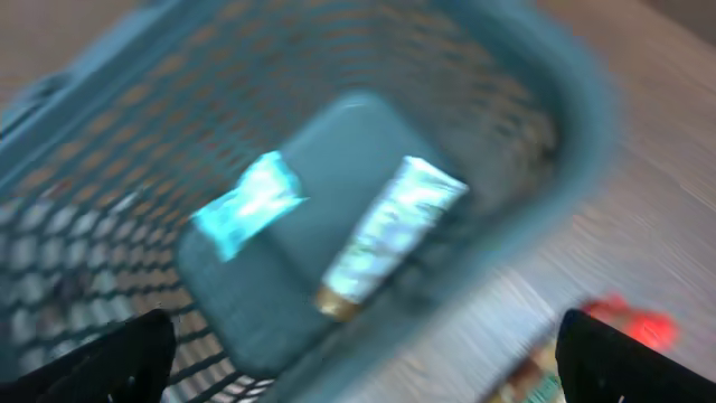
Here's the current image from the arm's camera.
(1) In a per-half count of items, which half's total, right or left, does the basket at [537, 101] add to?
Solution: right
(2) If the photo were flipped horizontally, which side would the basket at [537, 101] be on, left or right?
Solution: left
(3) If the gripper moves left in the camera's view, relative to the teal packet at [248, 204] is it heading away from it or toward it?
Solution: toward it
